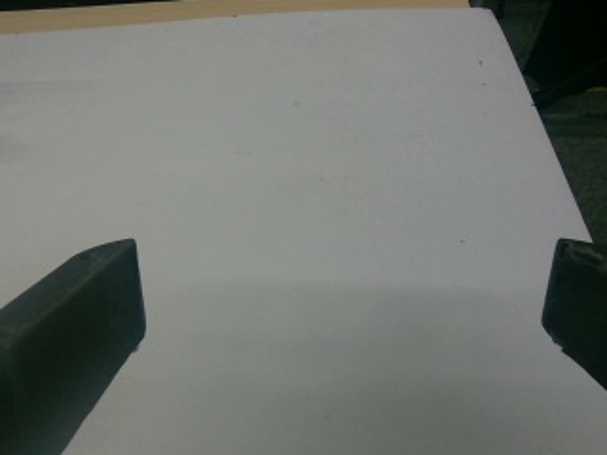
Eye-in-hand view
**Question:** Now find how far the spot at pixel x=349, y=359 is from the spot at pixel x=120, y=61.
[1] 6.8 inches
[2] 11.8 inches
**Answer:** 2

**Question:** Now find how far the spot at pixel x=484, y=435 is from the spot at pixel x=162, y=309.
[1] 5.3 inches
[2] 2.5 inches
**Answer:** 1

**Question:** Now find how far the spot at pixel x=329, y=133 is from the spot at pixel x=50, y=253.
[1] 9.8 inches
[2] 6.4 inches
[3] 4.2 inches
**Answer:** 2

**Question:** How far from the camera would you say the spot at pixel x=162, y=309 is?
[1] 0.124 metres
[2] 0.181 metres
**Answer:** 2

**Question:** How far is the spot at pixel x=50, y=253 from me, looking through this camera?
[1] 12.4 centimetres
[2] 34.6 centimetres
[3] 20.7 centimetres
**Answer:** 3

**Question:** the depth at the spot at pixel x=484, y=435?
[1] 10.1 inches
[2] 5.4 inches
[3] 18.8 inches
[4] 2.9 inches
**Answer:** 2

